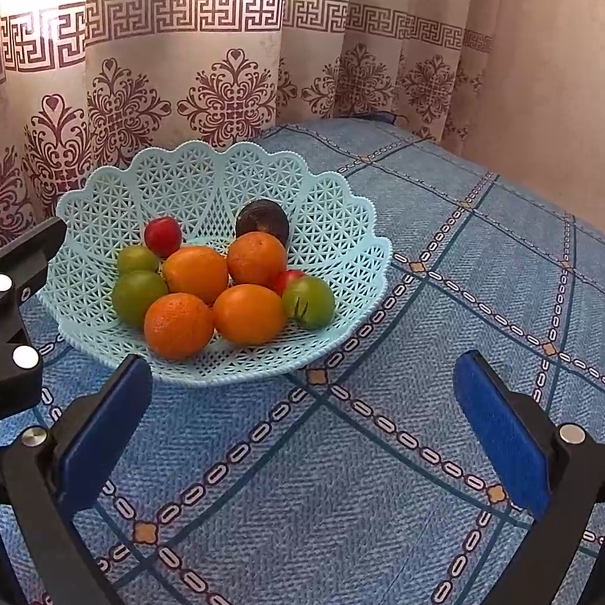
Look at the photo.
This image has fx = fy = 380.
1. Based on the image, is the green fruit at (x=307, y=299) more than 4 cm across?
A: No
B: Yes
A: No
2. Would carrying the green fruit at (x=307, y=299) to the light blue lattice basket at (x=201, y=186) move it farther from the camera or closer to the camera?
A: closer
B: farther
B: farther
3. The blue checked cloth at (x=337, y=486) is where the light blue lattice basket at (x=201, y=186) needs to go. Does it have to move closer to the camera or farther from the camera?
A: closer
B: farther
A: closer
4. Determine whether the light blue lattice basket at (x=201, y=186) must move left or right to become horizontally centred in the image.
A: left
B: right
B: right
